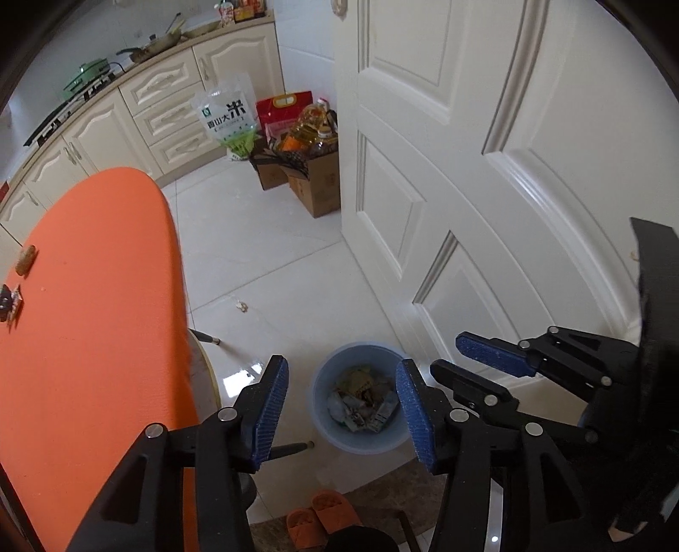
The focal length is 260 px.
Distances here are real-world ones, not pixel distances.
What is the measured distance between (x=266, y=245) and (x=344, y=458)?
85.0cm

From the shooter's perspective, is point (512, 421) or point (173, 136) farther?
point (173, 136)

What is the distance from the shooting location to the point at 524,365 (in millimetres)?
132

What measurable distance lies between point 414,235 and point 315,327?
0.52 metres

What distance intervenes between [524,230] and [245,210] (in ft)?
3.89

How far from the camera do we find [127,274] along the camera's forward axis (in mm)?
152

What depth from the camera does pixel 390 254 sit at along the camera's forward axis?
0.69 m

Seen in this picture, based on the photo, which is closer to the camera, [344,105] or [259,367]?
[344,105]

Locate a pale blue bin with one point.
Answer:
[325, 418]

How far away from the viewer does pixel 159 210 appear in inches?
7.14

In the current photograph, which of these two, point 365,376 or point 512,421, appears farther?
point 365,376

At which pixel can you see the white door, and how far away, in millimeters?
(488, 170), 244 millimeters

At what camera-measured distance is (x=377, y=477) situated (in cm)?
68.4

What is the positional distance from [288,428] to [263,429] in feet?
2.58

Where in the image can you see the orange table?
(98, 297)

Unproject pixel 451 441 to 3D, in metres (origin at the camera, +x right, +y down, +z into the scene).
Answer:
(0.034, 0.044, 0.069)

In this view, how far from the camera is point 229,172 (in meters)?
1.32

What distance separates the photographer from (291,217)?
113.8 centimetres

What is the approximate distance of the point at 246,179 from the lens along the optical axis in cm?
128.0

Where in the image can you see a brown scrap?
[26, 259]

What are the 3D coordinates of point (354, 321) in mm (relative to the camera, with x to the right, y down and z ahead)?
(54, 84, 921)
